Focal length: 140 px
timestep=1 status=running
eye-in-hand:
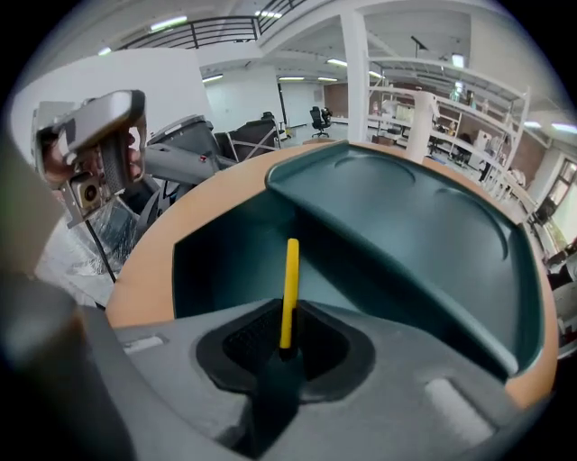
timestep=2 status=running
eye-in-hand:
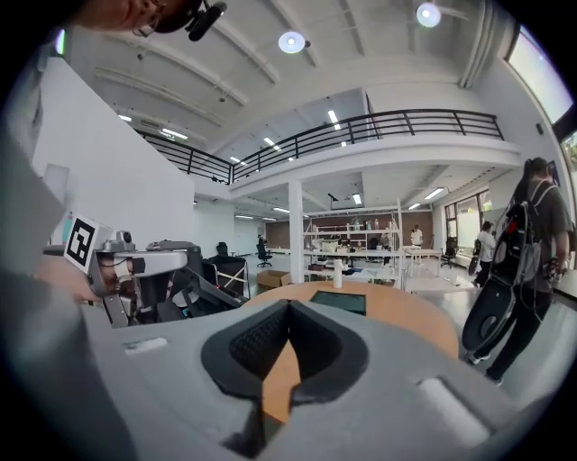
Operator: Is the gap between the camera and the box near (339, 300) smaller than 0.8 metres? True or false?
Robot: True.
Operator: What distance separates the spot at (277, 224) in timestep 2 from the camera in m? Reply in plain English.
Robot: Depth: 6.05 metres.
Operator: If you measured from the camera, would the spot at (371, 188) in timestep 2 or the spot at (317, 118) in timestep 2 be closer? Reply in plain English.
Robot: I'd say the spot at (371, 188) in timestep 2.
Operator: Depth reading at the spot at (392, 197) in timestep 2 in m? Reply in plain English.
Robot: 4.26 metres or so.
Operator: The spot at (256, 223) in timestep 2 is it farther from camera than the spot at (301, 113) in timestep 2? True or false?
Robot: True.
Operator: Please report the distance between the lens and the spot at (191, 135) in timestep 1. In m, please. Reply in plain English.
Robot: It's 0.78 metres away.
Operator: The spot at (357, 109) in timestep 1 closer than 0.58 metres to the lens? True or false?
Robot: False.
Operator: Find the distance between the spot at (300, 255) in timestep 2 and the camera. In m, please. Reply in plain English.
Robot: The spot at (300, 255) in timestep 2 sits about 2.89 metres away.
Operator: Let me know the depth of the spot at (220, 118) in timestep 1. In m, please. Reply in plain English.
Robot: Approximately 3.01 metres.
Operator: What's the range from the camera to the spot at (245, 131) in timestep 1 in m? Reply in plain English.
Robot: 1.01 metres from the camera.
